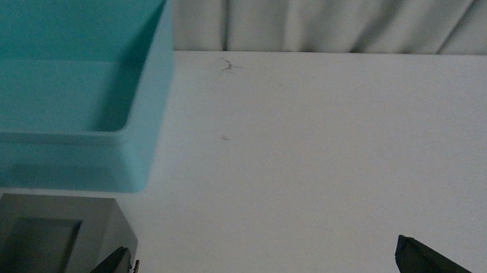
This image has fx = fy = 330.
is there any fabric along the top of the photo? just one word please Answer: yes
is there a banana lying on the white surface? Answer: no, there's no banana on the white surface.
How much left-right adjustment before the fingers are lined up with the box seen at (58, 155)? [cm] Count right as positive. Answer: -15.5
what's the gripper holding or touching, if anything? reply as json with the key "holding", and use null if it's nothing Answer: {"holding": null}
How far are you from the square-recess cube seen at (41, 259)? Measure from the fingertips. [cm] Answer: 19.2
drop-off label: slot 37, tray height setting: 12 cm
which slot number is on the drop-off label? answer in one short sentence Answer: the drop-off label says slot 37.
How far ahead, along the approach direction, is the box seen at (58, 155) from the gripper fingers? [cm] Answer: 18.4
